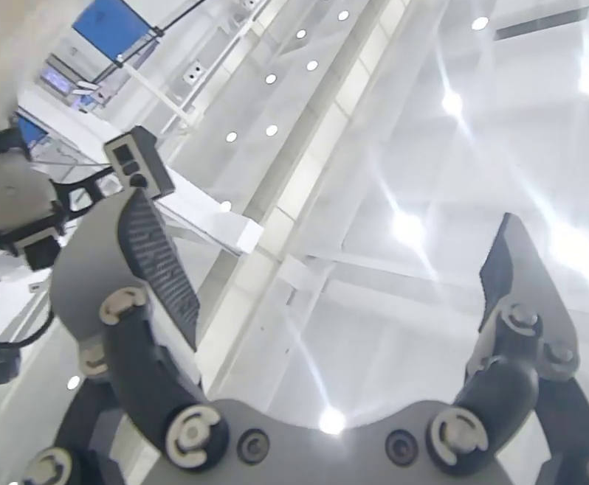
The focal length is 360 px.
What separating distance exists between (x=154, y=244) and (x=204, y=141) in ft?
21.645

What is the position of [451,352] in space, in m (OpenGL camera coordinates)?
(1.700, -1.204, -3.825)

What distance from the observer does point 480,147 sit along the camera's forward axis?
433.6 centimetres

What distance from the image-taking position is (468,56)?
4.754 metres

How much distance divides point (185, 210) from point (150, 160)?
5078 millimetres

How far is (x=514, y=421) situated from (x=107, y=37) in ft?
15.987

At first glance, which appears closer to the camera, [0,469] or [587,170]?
[587,170]

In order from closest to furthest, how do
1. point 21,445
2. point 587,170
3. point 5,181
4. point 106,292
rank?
point 106,292, point 5,181, point 587,170, point 21,445

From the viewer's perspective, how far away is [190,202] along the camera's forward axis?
17.104 feet

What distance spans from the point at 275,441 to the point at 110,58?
5.042 meters

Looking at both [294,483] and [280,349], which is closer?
[294,483]

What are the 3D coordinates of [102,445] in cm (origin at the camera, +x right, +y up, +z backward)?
(-4.0, -4.3, -8.1)

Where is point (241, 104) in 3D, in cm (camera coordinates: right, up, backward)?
(-99.7, 259.6, -646.5)

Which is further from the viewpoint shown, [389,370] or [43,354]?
[43,354]

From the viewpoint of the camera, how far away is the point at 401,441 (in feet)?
0.209

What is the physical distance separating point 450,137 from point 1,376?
5029 mm

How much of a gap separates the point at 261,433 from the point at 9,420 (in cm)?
773.6

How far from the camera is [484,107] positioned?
4419 millimetres

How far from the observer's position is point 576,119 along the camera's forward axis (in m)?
3.651

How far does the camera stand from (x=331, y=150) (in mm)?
5829

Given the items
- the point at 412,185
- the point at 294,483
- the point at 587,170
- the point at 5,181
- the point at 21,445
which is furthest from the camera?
the point at 21,445

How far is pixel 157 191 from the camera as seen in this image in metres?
0.333

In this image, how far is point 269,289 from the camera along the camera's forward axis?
5647 millimetres
